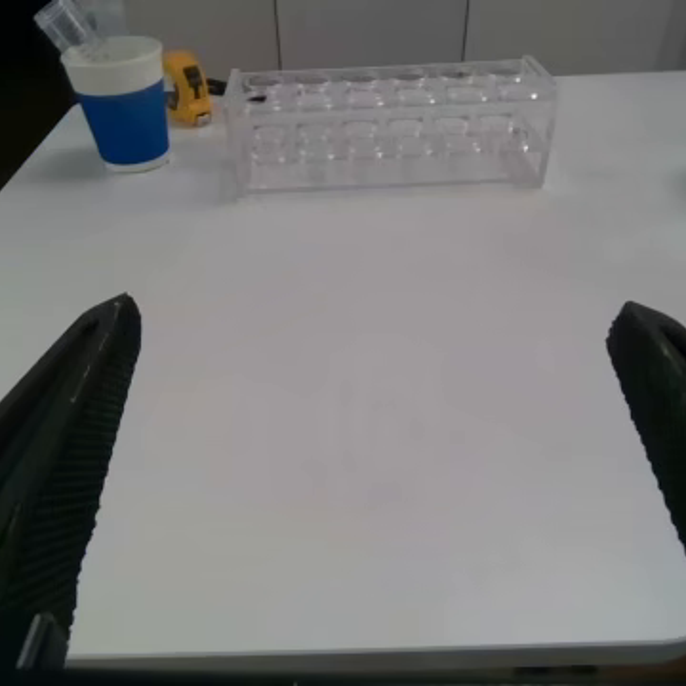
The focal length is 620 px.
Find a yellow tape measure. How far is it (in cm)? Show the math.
Position in the image: (189, 107)
Edges: (183, 49), (190, 125)
Span in pixels = √((190 - 183)² + (125 - 49)²) = 76 px
Physical span ≈ 6.9 cm
Depth = focal length · physical span / span in pixels = 620 · 6.9 / 76 = 56.3 cm
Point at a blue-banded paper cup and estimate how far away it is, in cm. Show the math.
Position in the image: (113, 75)
Edges: (110, 39), (120, 170)
Span in pixels = √((120 - 110)² + (170 - 39)²) = 131 px
Physical span ≈ 10.5 cm
Depth = focal length · physical span / span in pixels = 620 · 10.5 / 131 = 49.7 cm
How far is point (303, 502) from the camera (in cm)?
26.0
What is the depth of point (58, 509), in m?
0.08
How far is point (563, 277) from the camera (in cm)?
37.4
